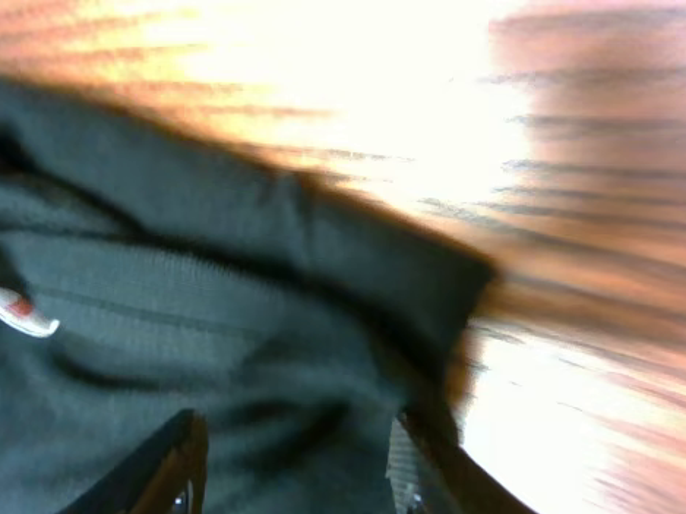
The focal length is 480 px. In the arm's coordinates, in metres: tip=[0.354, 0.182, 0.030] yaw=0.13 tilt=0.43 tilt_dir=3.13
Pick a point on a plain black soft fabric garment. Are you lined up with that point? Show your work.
Plain black soft fabric garment: at (261, 308)
Spot straight below the gripper: (340, 369)
Offset right in the picture ≈ -0.022 m
Offset up in the picture ≈ 0.012 m
Picture right, in the arm's axes = (cos(yaw), sin(yaw)) = (cos(0.13), sin(0.13)) = (0.992, 0.130)
Picture up, in the arm's axes = (-sin(yaw), cos(yaw)) = (-0.130, 0.992)
Move = offset right * picture right + offset up * picture up = -0.022 * (0.992, 0.130) + 0.012 * (-0.130, 0.992) = (-0.023, 0.009) m
New position = tip + move = (0.354, 0.182) + (-0.023, 0.009) = (0.331, 0.191) m
Length of the move = sqrt((-0.023)^2 + 0.009^2) = 0.025 m
Lined up (within 0.02 m)? 0.025 >= 0.02, so no
